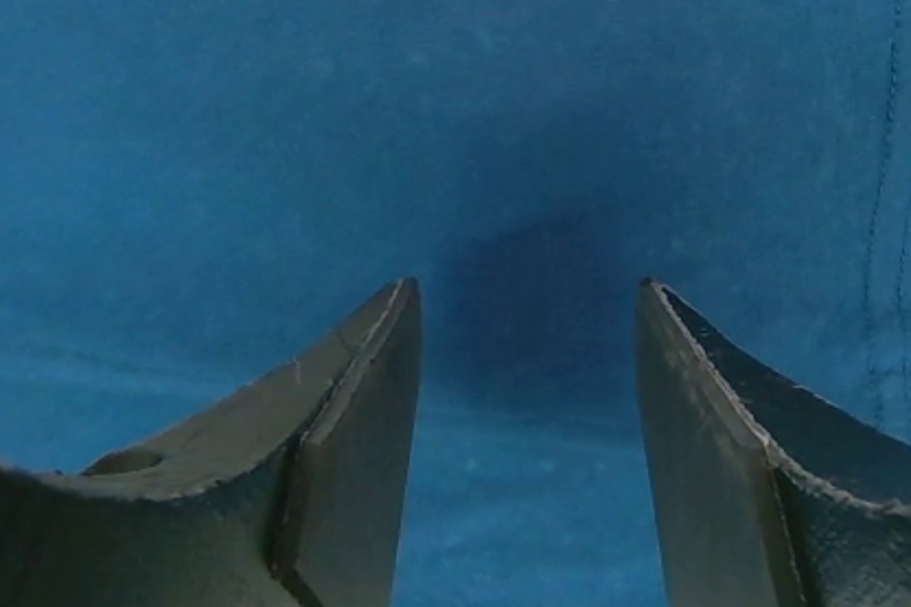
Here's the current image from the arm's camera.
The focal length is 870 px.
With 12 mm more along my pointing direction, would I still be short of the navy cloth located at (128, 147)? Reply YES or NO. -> YES
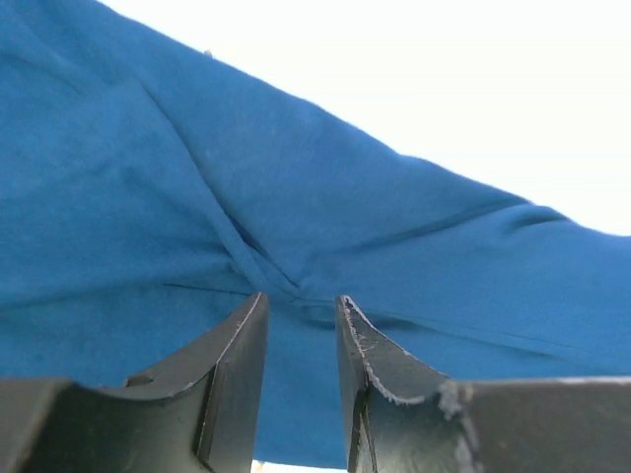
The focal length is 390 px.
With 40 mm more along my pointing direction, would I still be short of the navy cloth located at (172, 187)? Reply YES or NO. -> YES
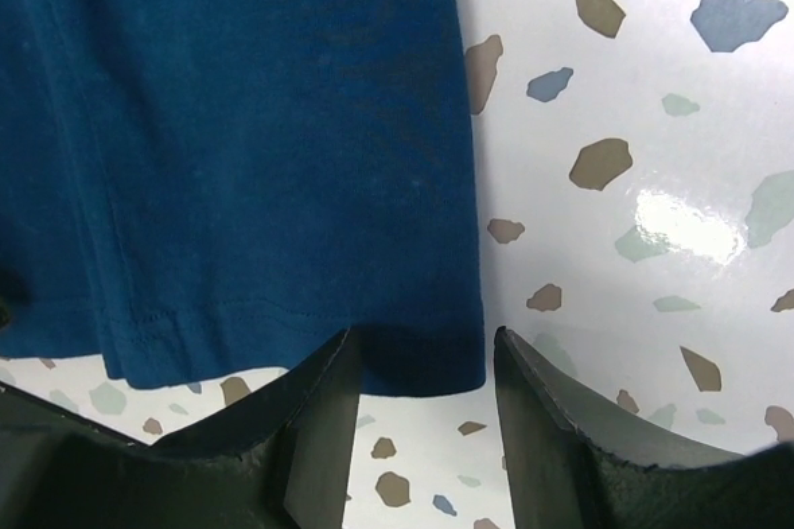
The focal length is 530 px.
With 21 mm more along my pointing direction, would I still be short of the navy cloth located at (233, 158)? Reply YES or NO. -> YES
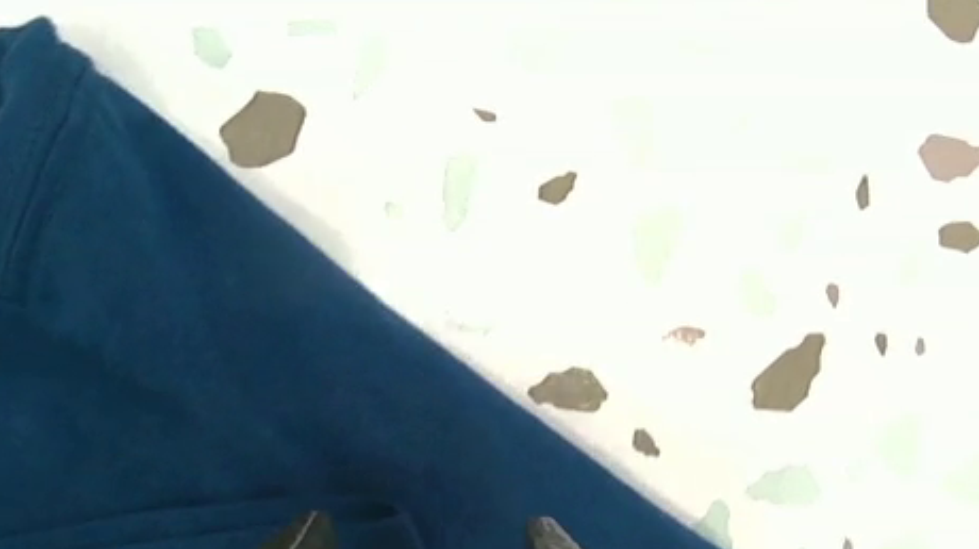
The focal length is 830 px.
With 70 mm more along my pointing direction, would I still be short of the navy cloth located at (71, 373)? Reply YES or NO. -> NO
